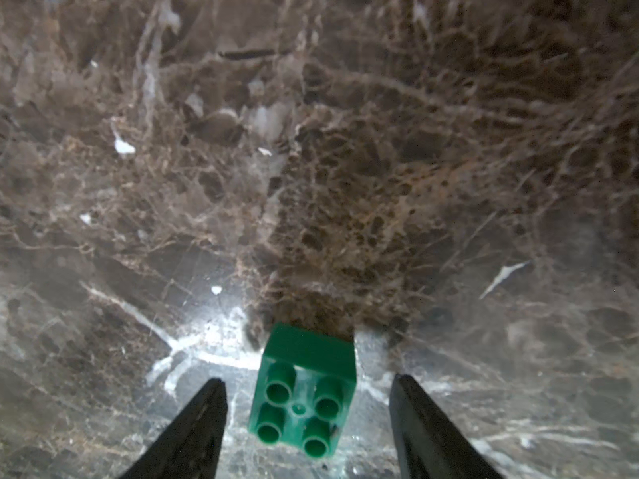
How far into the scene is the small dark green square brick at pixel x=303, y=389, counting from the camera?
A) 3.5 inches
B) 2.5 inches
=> A
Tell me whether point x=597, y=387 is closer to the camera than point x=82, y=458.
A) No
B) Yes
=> B
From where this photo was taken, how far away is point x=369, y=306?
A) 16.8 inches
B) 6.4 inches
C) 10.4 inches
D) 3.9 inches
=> D
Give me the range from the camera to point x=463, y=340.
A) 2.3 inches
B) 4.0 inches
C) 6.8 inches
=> B
